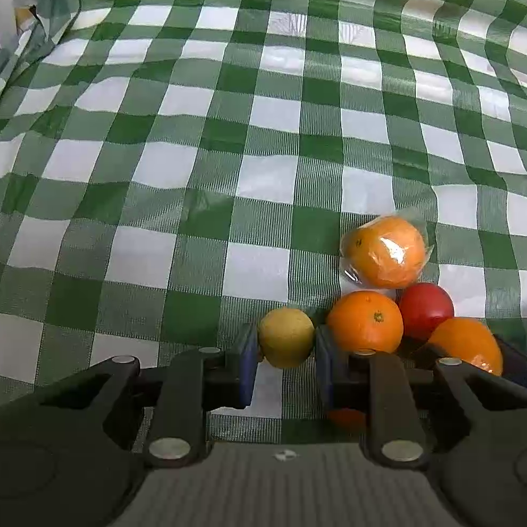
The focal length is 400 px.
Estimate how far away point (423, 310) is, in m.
0.190
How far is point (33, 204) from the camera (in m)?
0.193
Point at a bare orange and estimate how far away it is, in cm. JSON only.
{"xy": [366, 322], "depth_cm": 17.6}
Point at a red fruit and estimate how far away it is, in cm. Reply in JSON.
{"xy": [426, 311], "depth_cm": 19.0}
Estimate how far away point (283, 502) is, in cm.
4.8
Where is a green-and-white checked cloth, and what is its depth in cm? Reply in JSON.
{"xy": [246, 138], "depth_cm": 24.1}
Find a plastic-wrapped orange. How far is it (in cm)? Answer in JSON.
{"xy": [383, 251], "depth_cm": 18.9}
